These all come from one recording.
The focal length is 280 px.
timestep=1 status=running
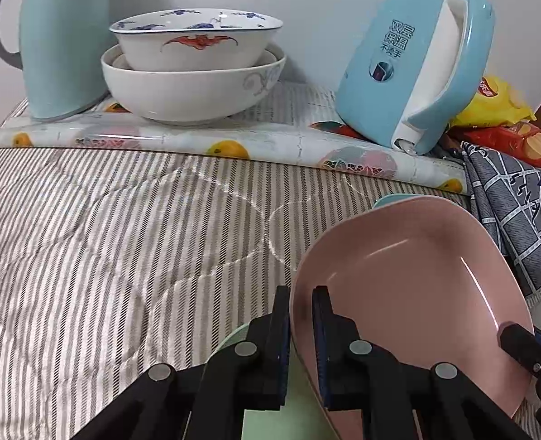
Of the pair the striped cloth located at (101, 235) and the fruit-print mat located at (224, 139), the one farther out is the fruit-print mat.
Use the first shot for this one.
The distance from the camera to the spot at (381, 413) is 5.0 cm.
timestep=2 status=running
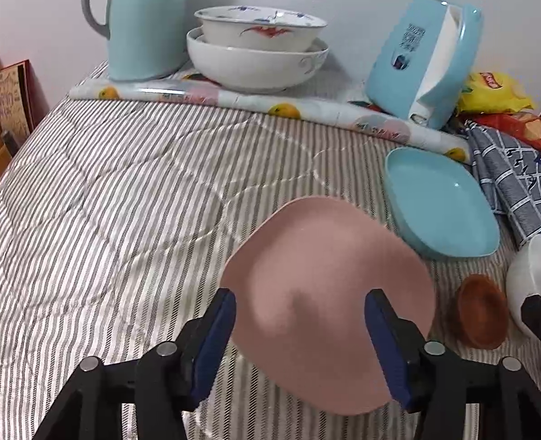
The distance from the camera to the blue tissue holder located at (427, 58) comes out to 27.3 cm.
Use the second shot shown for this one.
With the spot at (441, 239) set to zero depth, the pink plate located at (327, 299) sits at -6.1 cm.
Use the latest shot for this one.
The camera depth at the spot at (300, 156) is 29.2 cm.
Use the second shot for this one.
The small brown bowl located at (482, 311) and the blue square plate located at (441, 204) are 13.4 cm apart.
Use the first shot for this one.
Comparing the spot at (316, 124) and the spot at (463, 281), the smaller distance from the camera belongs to the spot at (463, 281).
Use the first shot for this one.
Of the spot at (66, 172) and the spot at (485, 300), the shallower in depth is the spot at (485, 300).
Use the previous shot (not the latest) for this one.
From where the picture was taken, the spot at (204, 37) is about 17.7 cm away.
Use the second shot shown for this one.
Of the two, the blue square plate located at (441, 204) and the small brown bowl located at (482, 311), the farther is the blue square plate.
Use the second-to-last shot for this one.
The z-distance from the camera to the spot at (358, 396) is 6.3 cm.
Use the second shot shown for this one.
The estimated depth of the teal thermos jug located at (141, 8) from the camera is 26.2 cm.
